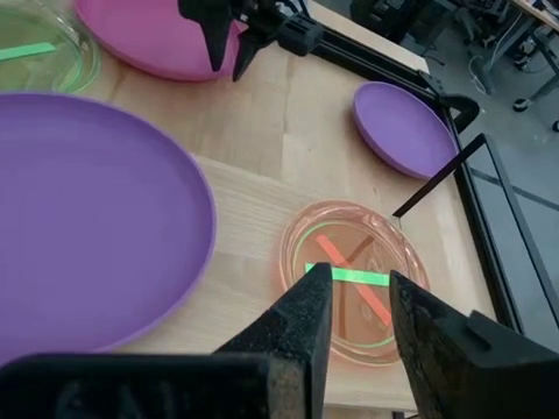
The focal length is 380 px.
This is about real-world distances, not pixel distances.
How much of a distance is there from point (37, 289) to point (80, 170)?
0.306 ft

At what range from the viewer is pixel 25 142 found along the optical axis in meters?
0.288

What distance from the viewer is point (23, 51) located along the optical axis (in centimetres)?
38.2

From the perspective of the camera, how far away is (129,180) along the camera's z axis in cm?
30.5

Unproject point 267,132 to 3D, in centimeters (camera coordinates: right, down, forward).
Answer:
(-1.3, -9.2, 45.6)

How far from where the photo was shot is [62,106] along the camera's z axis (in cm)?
29.9

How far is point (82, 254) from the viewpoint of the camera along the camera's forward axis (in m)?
0.262

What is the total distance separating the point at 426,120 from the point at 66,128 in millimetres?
504

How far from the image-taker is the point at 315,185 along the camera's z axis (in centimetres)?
43.9

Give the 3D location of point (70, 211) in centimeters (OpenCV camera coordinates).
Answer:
(-14.2, 0.1, 27.5)

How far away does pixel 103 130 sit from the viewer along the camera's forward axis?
31.0cm

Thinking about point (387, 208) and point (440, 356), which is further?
point (387, 208)

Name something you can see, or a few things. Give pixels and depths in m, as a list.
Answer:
- large purple plate (49, 221): 0.266 m
- small pink-red plate (345, 279): 0.330 m

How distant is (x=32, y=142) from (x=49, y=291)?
11.6cm

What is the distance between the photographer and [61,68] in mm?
389

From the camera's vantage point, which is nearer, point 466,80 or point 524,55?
point 466,80

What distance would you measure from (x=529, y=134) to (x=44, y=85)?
3.361 meters

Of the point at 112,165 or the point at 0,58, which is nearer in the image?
the point at 112,165
